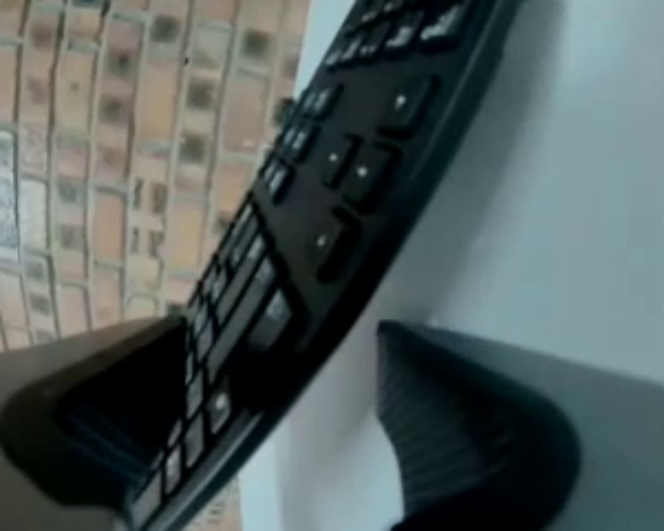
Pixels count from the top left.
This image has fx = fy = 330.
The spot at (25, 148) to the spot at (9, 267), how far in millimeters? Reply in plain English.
I'd say 210 millimeters.
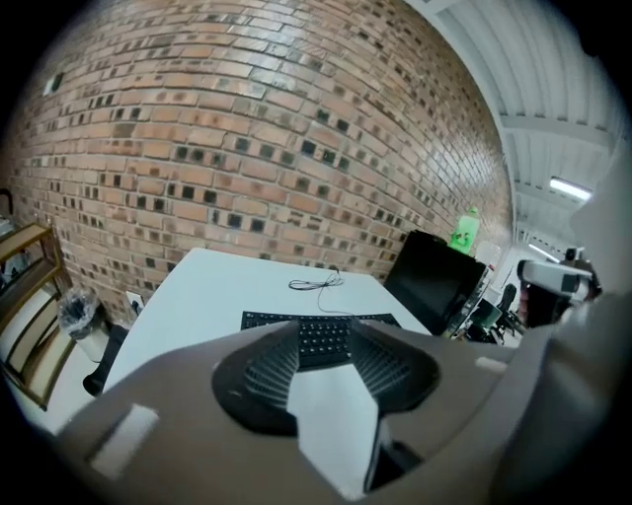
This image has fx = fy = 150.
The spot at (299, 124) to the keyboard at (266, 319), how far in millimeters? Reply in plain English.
I'd say 545 millimeters.
